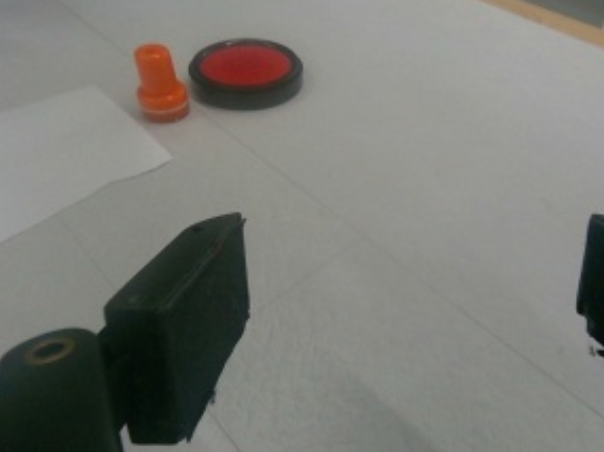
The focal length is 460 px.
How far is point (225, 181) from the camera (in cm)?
22.8
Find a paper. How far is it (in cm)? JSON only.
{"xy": [15, 162], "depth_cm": 22.6}
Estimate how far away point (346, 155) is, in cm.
24.9
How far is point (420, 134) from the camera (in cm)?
27.0
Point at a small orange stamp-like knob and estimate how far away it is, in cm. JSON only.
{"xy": [162, 94], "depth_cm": 25.0}
